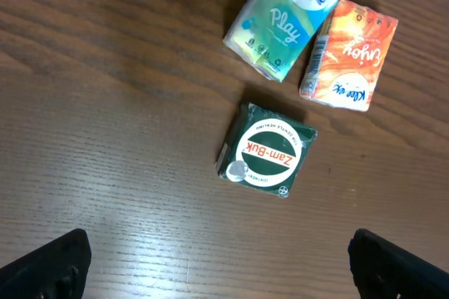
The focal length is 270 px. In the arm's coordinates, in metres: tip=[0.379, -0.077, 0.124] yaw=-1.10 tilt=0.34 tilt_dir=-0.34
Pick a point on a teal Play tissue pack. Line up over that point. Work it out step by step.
Teal Play tissue pack: at (277, 24)
Spot straight below the gripper: (175, 156)
Offset right in the image ≈ 0.066 m
Offset up in the image ≈ 0.097 m
Image right, in the arm's axes = (cos(yaw), sin(yaw)) = (cos(-1.10), sin(-1.10)) = (0.454, -0.891)
Image up, in the arm's axes = (-sin(yaw), cos(yaw)) = (0.891, 0.454)
Move = offset right × image right + offset up × image up = 0.066 × (0.454, -0.891) + 0.097 × (0.891, 0.454) = (0.116, -0.015) m
Target = tip + move = (0.379, -0.077) + (0.116, -0.015) = (0.495, -0.092) m
Distance to move = √(0.116² + (-0.015)²) = 0.117 m
Lined up to begin with (within 0.02 m)? 0.117 ≥ 0.02, so no
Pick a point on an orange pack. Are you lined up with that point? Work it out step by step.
Orange pack: at (357, 33)
Spot straight below the gripper: (175, 156)
Offset right in the image ≈ 0.133 m
Offset up in the image ≈ 0.096 m
Image right, in the arm's axes = (cos(yaw), sin(yaw)) = (cos(-1.10), sin(-1.10)) = (0.454, -0.891)
Image up, in the arm's axes = (-sin(yaw), cos(yaw)) = (0.891, 0.454)
Move = offset right × image right + offset up × image up = 0.133 × (0.454, -0.891) + 0.096 × (0.891, 0.454) = (0.146, -0.075) m
Target = tip + move = (0.379, -0.077) + (0.146, -0.075) = (0.525, -0.152) m
Distance to move = √(0.146² + (-0.075)²) = 0.164 m
Lined up (within 0.02 m)? 0.164 ≥ 0.02, so no
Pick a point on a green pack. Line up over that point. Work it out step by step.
Green pack: at (269, 140)
Spot straight below the gripper: (175, 156)
Offset right in the image ≈ 0.069 m
Offset up in the image ≈ 0.017 m
Image right, in the arm's axes = (cos(yaw), sin(yaw)) = (cos(-1.10), sin(-1.10)) = (0.454, -0.891)
Image up, in the arm's axes = (-sin(yaw), cos(yaw)) = (0.891, 0.454)
Move = offset right × image right + offset up × image up = 0.069 × (0.454, -0.891) + 0.017 × (0.891, 0.454) = (0.046, -0.054) m
Target = tip + move = (0.379, -0.077) + (0.046, -0.054) = (0.425, -0.131) m
Distance to move = √(0.046² + (-0.054)²) = 0.071 m
Lined up to begin with (within 0.02 m)? 0.071 ≥ 0.02, so no
